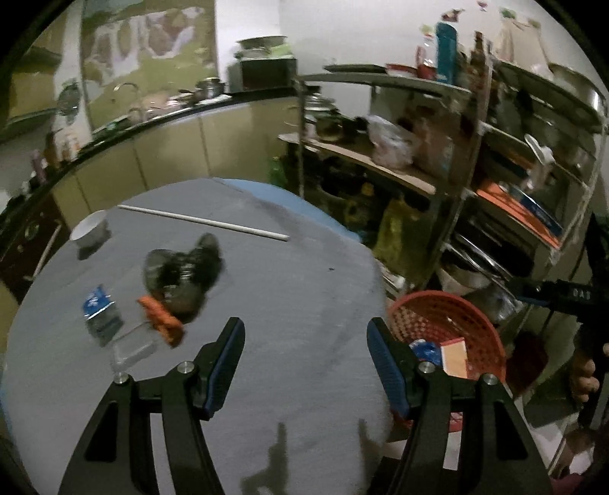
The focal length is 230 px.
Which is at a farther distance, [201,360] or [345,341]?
[345,341]

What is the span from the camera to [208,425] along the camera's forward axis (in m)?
0.181

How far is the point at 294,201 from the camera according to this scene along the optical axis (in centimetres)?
47.8

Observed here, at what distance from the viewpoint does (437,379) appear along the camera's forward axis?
64 millimetres

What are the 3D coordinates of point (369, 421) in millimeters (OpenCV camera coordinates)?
(64, 158, 184)

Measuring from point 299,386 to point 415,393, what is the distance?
179 mm

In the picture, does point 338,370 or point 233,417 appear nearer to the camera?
point 233,417

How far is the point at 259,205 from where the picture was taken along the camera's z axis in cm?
46.1

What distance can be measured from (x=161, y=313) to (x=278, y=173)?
4.842 feet

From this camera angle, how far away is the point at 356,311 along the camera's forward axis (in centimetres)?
27.6

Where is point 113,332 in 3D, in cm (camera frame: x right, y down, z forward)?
(-27.7, 10.5, 24.4)

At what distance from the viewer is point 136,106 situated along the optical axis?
44.14 inches

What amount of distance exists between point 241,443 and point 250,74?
178.9cm

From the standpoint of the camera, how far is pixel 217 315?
0.280 m

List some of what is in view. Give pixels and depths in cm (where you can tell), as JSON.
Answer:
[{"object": "white stick", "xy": [215, 223], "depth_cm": 42.0}, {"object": "blue label", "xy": [101, 314]}, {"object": "grey table", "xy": [289, 289], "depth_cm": 30.8}, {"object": "orange scrap", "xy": [160, 318], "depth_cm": 24.1}, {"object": "dark crumpled bag", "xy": [179, 270], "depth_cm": 27.6}, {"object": "metal shelf rack", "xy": [438, 182], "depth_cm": 50.8}]

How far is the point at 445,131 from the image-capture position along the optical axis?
0.489m

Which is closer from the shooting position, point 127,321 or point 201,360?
point 201,360

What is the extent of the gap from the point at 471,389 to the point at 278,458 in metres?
0.190
